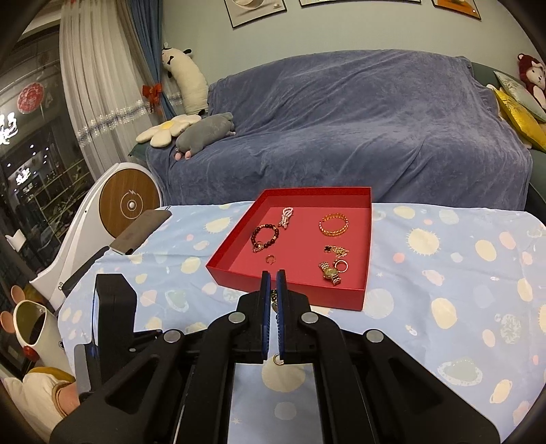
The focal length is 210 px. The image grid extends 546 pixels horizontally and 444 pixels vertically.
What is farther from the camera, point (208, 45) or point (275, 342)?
point (208, 45)

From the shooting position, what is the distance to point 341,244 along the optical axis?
0.349 metres

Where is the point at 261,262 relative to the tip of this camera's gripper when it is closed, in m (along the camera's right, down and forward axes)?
(-0.022, 0.036, 0.239)

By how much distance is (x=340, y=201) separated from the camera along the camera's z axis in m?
0.423

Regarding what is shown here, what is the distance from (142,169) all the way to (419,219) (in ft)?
4.540

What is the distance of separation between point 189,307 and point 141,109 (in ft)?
5.791

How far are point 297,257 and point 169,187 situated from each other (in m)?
1.174

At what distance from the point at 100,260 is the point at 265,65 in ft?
5.174

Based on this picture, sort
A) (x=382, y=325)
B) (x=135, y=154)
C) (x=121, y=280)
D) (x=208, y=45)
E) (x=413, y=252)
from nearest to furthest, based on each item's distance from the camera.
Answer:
(x=121, y=280) → (x=382, y=325) → (x=413, y=252) → (x=135, y=154) → (x=208, y=45)

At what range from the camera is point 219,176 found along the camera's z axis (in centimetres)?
105.3

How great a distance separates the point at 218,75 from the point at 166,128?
2.419 feet

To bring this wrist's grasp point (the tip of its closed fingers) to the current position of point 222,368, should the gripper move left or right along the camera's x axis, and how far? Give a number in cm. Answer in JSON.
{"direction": "left", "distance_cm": 1.7}

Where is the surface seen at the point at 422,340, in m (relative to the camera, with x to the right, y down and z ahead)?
(0.182, 0.144, 0.176)

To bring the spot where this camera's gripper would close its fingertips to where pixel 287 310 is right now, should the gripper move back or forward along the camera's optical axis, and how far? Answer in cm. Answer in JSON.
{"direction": "back", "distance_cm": 4.0}

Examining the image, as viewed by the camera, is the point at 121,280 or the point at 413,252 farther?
the point at 413,252

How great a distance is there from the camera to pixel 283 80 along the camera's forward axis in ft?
3.867

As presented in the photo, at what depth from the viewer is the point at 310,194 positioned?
444 mm

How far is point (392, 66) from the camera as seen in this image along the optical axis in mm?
861

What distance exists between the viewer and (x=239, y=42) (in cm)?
125.5

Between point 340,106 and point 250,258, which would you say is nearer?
point 250,258

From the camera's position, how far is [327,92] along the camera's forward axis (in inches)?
40.30

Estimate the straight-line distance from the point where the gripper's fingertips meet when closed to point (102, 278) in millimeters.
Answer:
150

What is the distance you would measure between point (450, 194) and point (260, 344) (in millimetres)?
918

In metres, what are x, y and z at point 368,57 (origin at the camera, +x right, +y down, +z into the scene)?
(0.606, -1.043, 0.923)

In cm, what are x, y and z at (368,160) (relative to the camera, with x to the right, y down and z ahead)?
(37.4, -24.0, 74.3)

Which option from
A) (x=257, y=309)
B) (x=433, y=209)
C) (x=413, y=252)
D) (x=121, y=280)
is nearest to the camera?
(x=257, y=309)

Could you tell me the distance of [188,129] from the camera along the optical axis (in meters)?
1.193
